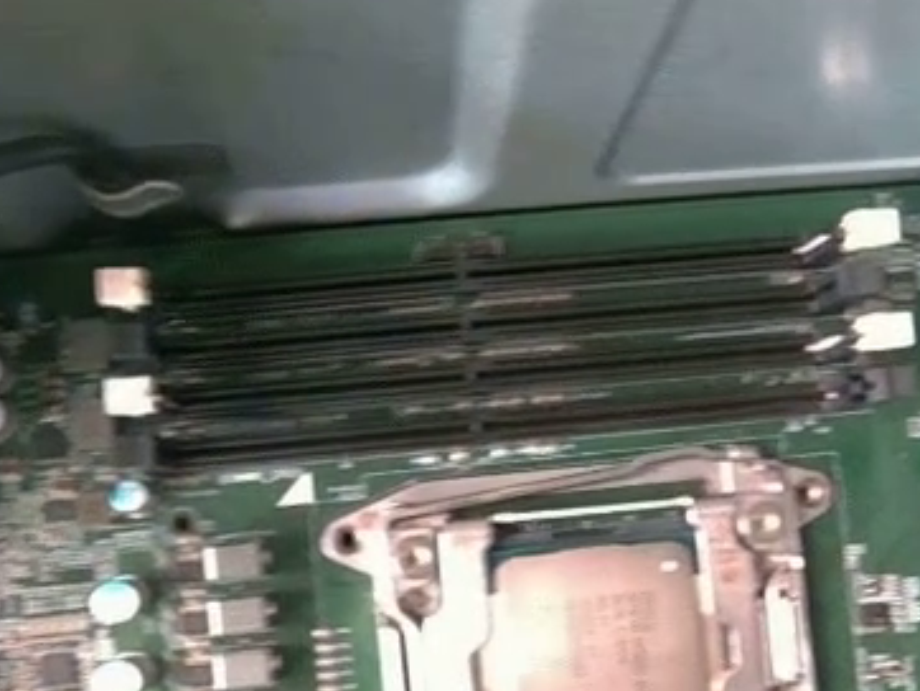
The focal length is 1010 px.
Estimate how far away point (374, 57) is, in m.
0.149
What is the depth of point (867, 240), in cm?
19.4
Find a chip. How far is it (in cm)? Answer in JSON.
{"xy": [598, 646], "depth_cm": 19.3}
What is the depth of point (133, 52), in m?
0.141
